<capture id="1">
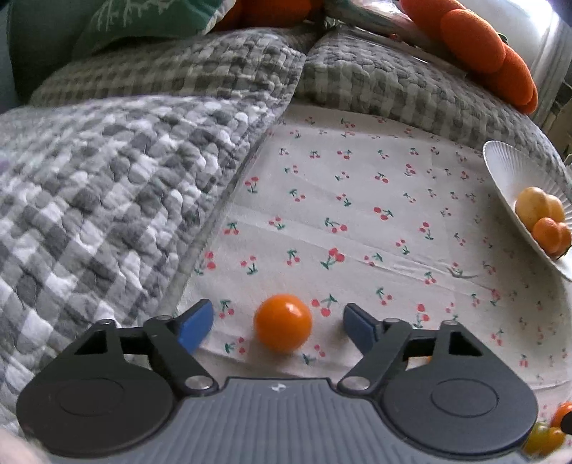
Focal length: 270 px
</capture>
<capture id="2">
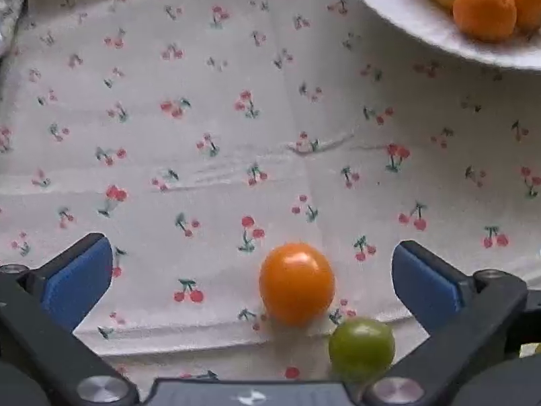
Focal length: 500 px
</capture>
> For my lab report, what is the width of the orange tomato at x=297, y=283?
3.2 centimeters
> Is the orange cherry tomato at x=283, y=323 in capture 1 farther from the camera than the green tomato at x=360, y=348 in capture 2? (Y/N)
N
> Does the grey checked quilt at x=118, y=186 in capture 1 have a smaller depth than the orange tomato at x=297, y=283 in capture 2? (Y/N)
Y
